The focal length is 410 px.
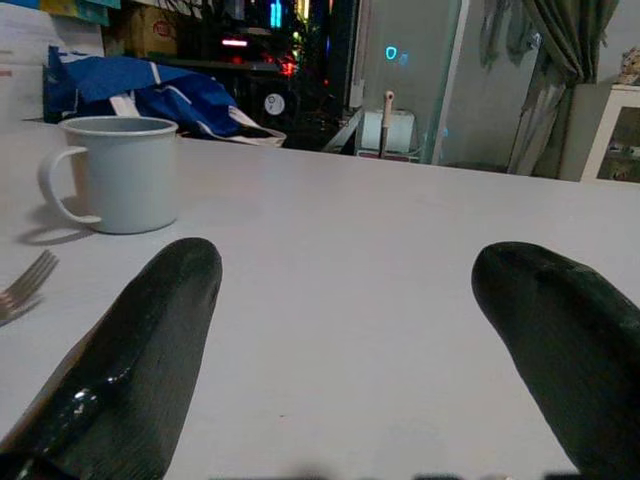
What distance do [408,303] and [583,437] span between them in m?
0.173

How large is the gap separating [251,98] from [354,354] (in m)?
0.856

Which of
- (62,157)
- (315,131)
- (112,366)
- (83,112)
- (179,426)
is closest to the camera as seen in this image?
(112,366)

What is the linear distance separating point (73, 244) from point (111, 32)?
998 mm

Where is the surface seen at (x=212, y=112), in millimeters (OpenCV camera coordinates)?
(-220, -256, 833)

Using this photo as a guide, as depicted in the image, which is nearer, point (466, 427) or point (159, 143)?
point (466, 427)

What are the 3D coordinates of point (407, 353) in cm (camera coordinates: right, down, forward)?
(4.4, 5.8, 20.2)

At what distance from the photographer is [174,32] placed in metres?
1.205

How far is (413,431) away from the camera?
159 mm

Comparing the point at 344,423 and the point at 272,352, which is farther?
the point at 272,352

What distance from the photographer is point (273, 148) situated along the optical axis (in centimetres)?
63.4

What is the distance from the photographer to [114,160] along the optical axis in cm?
28.5

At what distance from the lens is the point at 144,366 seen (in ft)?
0.201

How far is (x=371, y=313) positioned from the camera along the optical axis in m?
0.232

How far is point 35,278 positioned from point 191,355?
0.637 ft

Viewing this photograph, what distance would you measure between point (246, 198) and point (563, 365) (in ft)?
1.175

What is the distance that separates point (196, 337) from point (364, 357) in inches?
5.03

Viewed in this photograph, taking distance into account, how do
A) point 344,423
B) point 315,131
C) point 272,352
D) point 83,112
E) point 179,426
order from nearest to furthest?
1. point 179,426
2. point 344,423
3. point 272,352
4. point 83,112
5. point 315,131

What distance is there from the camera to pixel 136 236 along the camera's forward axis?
1.009ft

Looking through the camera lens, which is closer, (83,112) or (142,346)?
(142,346)

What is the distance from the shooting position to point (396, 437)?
15.6cm

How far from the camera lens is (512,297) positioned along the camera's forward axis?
8.8 centimetres

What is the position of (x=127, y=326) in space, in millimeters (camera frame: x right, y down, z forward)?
(-30, 14, 63)
